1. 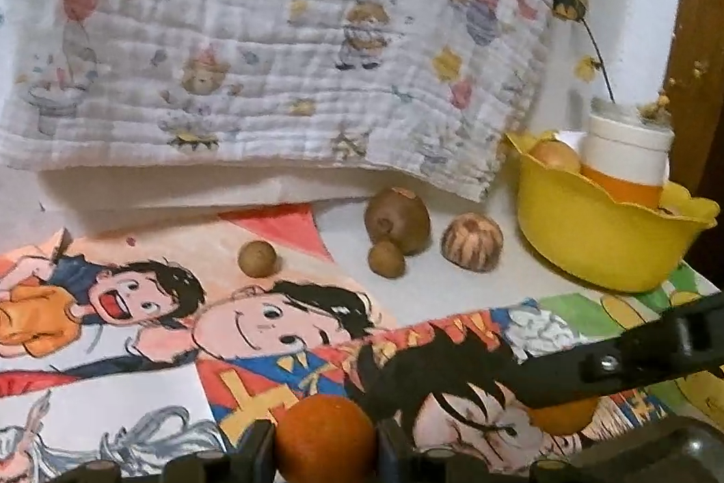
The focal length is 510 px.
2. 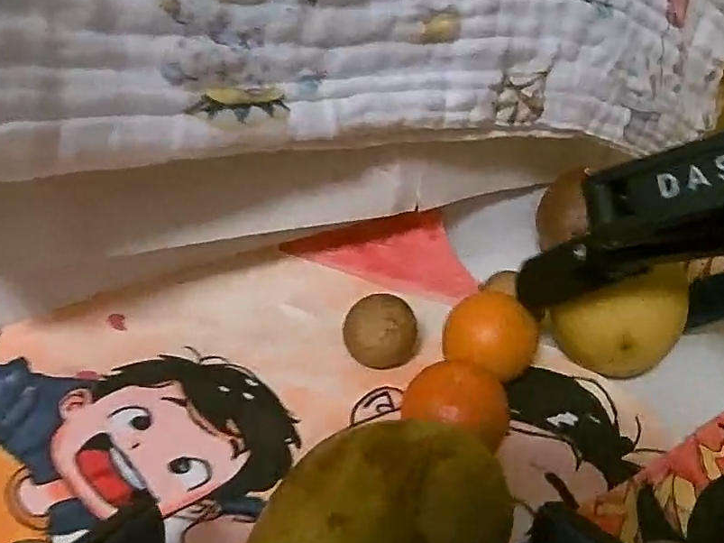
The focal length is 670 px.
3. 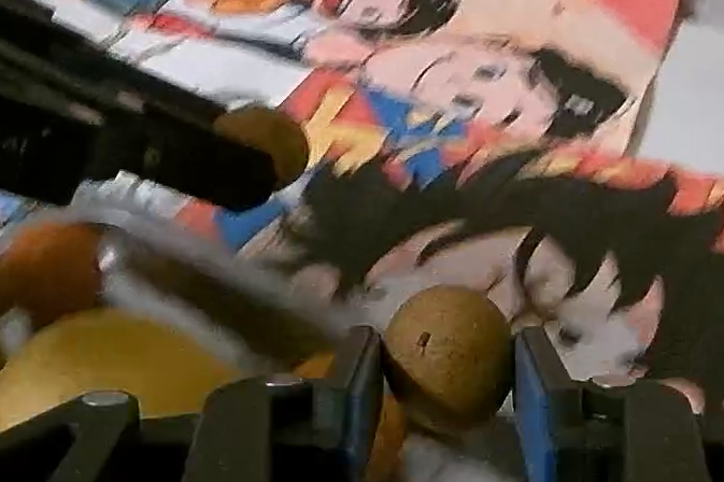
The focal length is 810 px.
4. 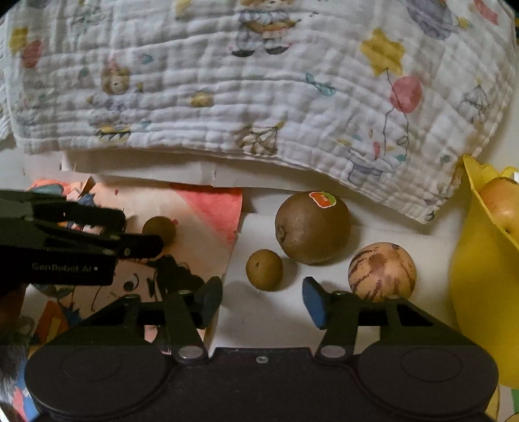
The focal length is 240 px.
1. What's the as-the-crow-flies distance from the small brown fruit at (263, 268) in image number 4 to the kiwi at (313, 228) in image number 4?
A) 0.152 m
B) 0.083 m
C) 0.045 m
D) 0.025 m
C
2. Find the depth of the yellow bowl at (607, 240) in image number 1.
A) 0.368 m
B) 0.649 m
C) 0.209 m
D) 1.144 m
A
